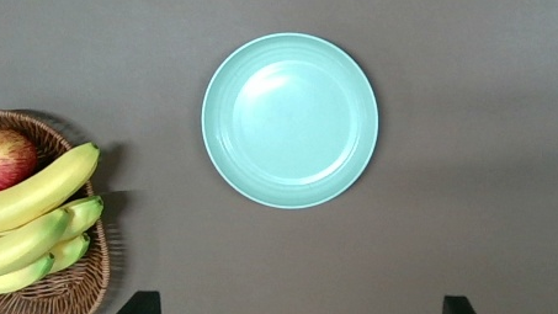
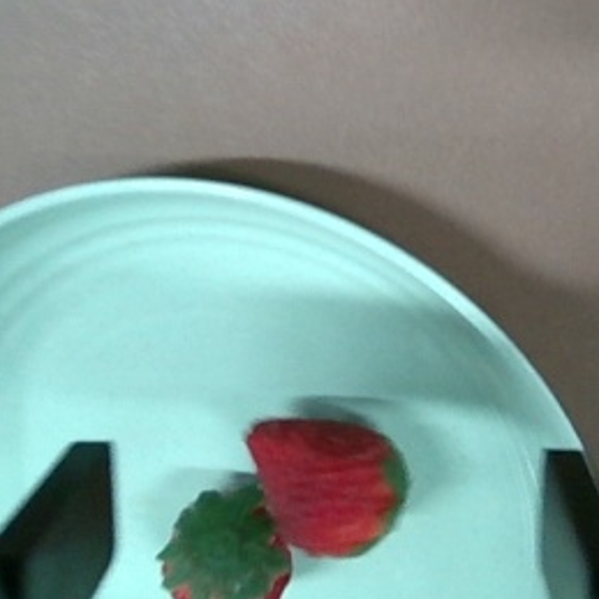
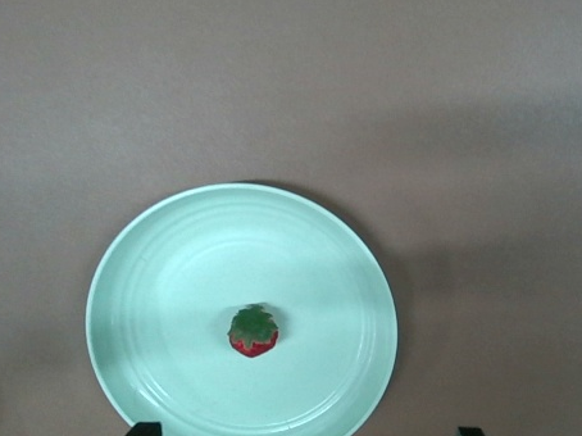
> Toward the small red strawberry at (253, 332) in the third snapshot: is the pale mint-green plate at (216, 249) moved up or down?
down
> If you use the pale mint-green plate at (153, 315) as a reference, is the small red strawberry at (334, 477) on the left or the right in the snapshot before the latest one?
right
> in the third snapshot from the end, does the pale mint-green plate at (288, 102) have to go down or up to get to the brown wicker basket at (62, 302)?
down
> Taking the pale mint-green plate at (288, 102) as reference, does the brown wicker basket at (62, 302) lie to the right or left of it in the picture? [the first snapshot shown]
left
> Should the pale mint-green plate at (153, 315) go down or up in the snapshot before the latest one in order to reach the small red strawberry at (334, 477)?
down
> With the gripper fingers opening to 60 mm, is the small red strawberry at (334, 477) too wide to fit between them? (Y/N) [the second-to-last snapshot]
N
